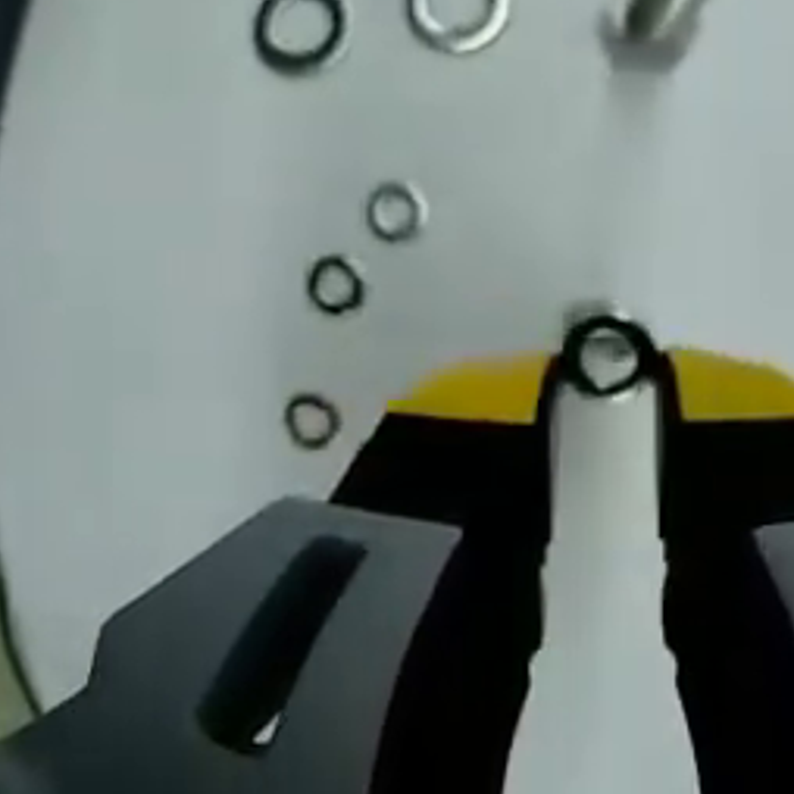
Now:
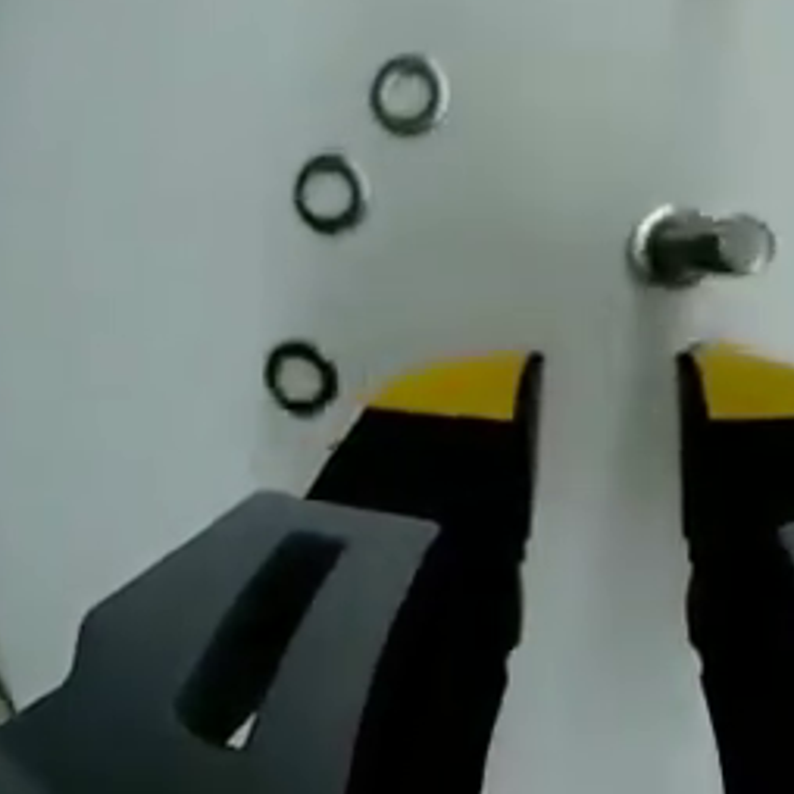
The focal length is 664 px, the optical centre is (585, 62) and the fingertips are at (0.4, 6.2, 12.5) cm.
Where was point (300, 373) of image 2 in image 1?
[311, 418]
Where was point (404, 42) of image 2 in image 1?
[391, 169]
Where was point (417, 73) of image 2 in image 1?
[401, 196]
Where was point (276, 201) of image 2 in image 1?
[289, 290]
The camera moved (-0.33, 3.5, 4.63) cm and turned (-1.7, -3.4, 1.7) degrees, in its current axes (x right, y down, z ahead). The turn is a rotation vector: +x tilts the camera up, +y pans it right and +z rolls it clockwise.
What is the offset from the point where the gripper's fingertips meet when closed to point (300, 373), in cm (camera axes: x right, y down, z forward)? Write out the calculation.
Match in image 1: (311, 418)
Lens distortion: too large to triangulate
Depth ≈ 13.5 cm
Right of the camera ≈ -6.8 cm
Down from the camera ≈ 7.4 cm
From the fingertips = (right, down, depth) − fingertips = (-6.8, 7.4, 13.5) − (0.4, 6.2, 12.5) = (-7.2, 1.2, 1.0) cm
If I closed now, would that point be between the fingertips? no
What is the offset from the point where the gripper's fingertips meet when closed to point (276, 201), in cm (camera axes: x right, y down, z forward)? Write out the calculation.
Match in image 1: (289, 290)
Lens distortion: too large to triangulate
Depth ≈ 14.7 cm
Right of the camera ≈ -7.5 cm
Down from the camera ≈ 3.4 cm
From the fingertips = (right, down, depth) − fingertips = (-7.5, 3.4, 14.7) − (0.4, 6.2, 12.5) = (-7.9, -2.8, 2.2) cm
If I closed now, would that point be between the fingertips? no
